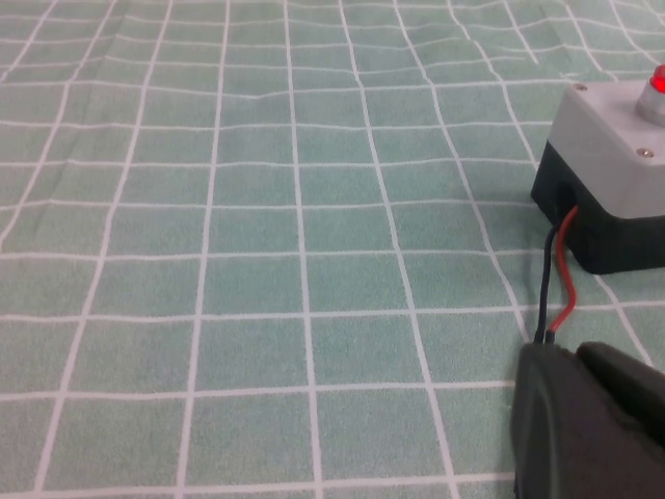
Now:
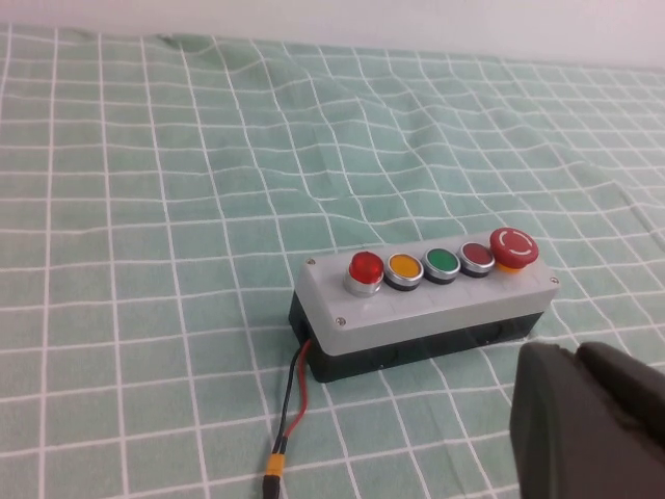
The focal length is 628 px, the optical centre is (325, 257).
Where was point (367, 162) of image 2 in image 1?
[616, 39]
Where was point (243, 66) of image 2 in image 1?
out of view
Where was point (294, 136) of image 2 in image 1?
[515, 14]
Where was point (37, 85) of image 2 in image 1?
out of view
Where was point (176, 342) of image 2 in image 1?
[376, 211]
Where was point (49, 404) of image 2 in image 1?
[210, 267]
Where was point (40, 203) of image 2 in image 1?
[211, 68]
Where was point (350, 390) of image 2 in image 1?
[643, 285]
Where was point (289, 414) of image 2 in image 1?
[550, 307]
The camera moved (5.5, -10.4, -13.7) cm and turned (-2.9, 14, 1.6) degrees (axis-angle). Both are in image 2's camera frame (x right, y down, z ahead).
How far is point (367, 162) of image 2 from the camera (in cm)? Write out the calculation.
Match in image 1: (616, 39)
Lens distortion: small
Without the rotation = (616, 39) rotated by (2.9, -14, -1.6) degrees = (443, 15)
Disparity in y = 15 − 162 = -147 px
Pixels from centre = 15 − 257 = -242 px
Depth = (focal length × move down − pixels from centre × move ahead) ÷ disparity = (628 × (-10.4) − (-242) × (-13.7)) ÷ (-147) = (-6531.2 − 3315.4) ÷ (-147) = -9846.6 ÷ (-147) = 67.0 cm
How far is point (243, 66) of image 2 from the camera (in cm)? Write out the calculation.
Match in image 1: out of view, so can't triangulate
Depth ≈ 76.4 cm
